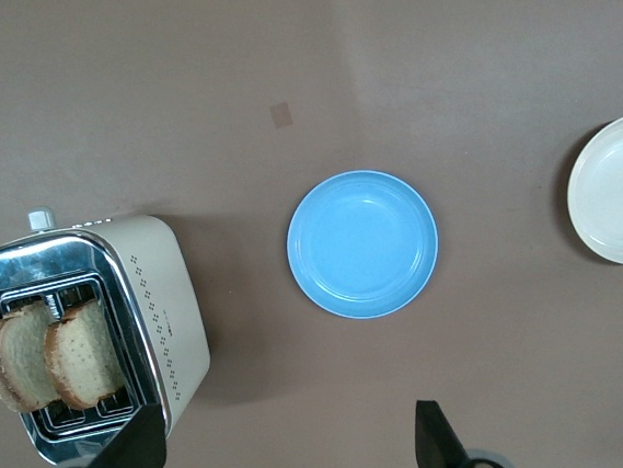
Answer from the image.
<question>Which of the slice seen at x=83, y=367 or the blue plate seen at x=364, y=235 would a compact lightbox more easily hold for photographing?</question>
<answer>The slice.</answer>
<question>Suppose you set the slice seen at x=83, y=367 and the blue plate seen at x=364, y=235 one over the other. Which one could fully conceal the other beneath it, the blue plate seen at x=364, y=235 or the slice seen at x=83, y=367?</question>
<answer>The blue plate.</answer>
